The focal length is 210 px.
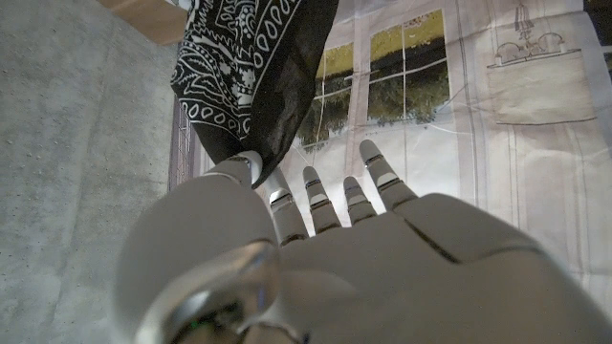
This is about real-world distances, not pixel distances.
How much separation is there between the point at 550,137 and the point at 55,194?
1.12 meters

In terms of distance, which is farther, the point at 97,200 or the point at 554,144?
the point at 97,200

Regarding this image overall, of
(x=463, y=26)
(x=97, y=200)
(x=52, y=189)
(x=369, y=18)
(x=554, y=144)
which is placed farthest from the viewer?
(x=97, y=200)

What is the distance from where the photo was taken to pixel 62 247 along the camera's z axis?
0.63 metres

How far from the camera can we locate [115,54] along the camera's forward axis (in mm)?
731

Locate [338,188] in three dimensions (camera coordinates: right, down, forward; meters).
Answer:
(0.077, 0.021, 0.436)

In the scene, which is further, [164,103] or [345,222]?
[164,103]

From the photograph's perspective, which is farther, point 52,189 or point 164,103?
point 164,103

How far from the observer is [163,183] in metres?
0.90

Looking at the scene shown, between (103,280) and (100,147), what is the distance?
410 millimetres

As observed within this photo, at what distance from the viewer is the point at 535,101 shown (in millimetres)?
331

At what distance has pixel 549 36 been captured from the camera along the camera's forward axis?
1.128ft

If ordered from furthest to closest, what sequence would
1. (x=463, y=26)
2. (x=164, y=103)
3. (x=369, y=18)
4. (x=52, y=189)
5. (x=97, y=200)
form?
(x=164, y=103) > (x=97, y=200) > (x=52, y=189) > (x=369, y=18) > (x=463, y=26)

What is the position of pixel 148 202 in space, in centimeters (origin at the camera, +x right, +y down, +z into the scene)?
(-60.7, 8.9, 84.4)

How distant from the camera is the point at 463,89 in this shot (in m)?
0.38

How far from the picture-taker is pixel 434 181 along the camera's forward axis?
0.36 meters

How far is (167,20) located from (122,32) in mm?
169

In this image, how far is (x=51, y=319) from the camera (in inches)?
24.05

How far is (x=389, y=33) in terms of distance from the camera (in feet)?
1.61

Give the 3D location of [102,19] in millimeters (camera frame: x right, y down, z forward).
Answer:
(-650, -475, 696)

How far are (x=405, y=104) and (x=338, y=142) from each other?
0.15 metres

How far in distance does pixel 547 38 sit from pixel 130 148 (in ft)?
3.68

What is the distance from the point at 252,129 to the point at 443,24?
50.4 cm
